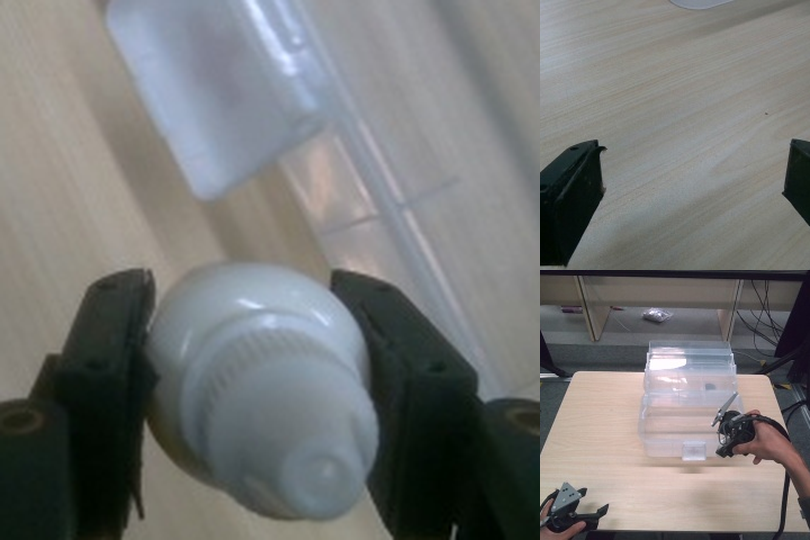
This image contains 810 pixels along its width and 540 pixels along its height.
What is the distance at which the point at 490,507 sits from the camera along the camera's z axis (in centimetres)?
7.1

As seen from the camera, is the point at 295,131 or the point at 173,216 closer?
the point at 295,131

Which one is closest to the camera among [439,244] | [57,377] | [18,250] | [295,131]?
[57,377]

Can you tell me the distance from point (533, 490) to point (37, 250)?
0.21m

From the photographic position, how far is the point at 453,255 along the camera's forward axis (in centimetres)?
26.1

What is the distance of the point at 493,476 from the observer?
0.222 feet

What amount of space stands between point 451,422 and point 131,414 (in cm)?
3.9

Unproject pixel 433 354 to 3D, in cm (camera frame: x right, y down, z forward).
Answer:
(2.1, 1.1, 8.3)

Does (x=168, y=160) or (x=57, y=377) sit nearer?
(x=57, y=377)

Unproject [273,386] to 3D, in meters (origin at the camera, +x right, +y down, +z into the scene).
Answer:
(0.000, 0.013, 0.071)

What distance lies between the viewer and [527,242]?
0.27 meters

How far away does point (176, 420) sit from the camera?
3.17 inches

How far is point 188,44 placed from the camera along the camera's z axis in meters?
0.18

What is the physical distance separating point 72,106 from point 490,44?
6.71 inches

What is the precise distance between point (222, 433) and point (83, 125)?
0.19 meters

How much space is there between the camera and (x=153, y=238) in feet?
0.79

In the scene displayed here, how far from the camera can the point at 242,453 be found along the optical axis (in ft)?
0.23

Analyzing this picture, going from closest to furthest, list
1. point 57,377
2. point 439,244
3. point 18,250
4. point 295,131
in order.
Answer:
point 57,377 < point 295,131 < point 18,250 < point 439,244

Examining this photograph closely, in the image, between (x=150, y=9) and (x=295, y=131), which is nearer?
(x=295, y=131)

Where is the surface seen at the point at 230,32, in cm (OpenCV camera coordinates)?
(-1.1, -6.4, 16.8)

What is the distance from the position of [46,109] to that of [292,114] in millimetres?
122

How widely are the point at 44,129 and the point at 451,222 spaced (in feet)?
0.55

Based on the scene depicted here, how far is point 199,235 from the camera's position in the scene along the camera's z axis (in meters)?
0.24
